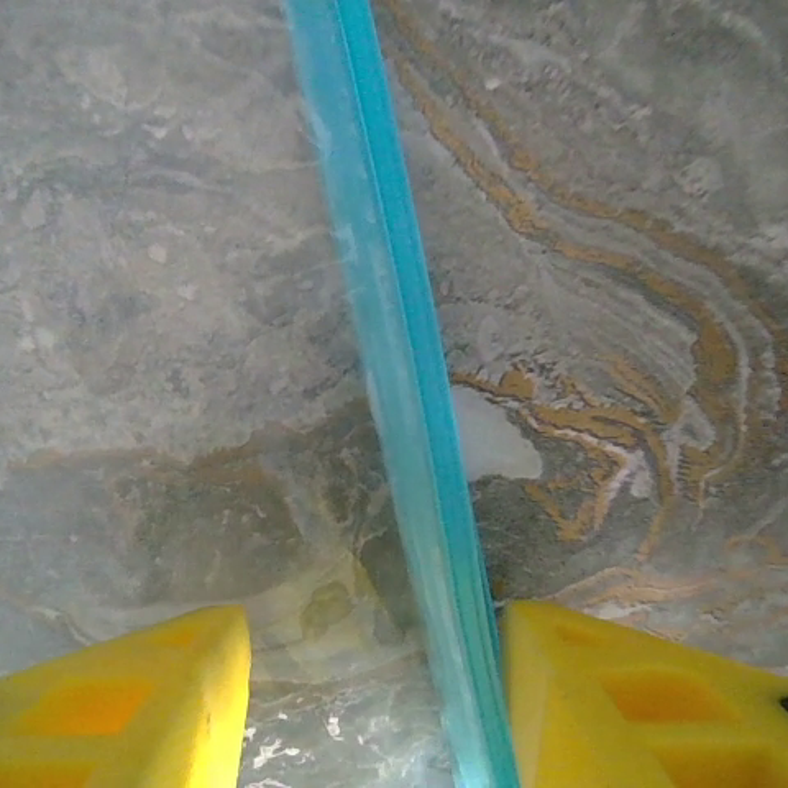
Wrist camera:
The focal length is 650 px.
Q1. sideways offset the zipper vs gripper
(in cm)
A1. Right by 0.4 cm.

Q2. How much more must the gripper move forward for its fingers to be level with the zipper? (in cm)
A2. 2.1 cm.

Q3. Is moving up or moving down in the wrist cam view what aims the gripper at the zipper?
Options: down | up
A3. up

